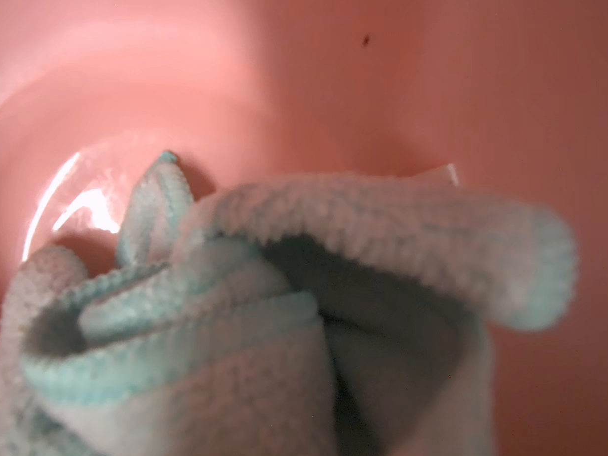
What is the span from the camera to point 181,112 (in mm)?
103

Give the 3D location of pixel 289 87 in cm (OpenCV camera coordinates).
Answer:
(-0.5, -4.0, 10.4)

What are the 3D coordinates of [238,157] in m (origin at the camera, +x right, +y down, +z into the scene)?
(-0.022, -0.022, 0.110)

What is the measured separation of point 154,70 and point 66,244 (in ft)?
0.185

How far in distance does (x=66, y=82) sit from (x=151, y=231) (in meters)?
0.045

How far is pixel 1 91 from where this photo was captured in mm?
84

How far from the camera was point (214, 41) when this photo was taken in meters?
0.098

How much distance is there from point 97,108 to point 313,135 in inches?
2.57

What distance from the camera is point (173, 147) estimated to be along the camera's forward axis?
10.4 cm

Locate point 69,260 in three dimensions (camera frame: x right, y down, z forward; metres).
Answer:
(-0.070, 0.009, 0.093)

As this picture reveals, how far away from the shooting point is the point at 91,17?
0.086m

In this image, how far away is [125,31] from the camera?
9.1 cm

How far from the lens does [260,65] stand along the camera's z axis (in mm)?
103

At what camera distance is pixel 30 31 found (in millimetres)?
82

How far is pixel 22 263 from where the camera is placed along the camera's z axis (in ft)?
0.307

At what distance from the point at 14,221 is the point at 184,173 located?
5.2cm
